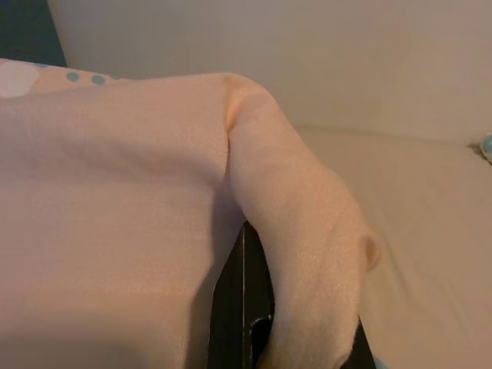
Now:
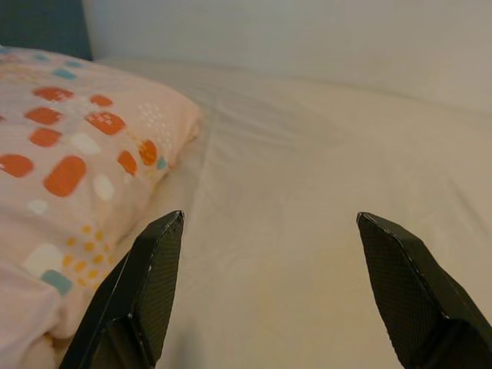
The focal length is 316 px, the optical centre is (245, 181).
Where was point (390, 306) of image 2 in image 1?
on the gripper
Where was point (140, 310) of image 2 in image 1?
on the gripper
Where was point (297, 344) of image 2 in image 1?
out of view
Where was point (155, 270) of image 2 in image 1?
on the gripper
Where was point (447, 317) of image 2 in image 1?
on the gripper
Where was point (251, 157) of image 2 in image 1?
hidden
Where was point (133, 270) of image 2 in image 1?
on the gripper
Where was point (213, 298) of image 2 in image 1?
out of view
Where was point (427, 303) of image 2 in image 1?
on the gripper
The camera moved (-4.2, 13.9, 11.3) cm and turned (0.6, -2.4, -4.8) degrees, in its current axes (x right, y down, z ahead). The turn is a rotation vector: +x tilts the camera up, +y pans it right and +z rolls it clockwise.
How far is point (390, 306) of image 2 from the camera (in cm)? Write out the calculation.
Match in image 1: it moves with the camera, so can't triangulate
Depth by eye: about 8.7 cm
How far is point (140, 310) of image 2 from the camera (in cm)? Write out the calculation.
Match in image 1: it moves with the camera, so can't triangulate
Depth by eye: about 6.9 cm
